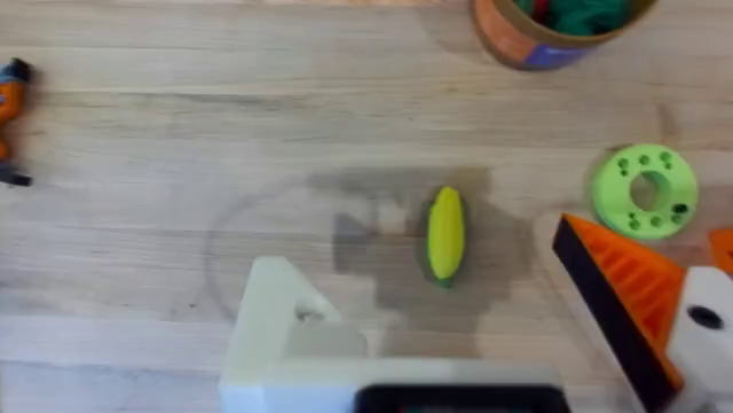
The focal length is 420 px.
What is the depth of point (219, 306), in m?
0.417
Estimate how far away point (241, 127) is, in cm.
41.9
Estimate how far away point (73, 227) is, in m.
0.423
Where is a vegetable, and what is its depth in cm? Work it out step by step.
Position in the image: (446, 233)
Opposite edges: (446, 187), (446, 286)
Size in pixels = 286 - 187 = 99 px
Physical size ≈ 9.2 cm
Depth = focal length × physical size / size in pixels = 420 × 9.2 / 99 = 39.0 cm
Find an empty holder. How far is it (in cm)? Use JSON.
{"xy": [520, 41], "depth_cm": 35.0}
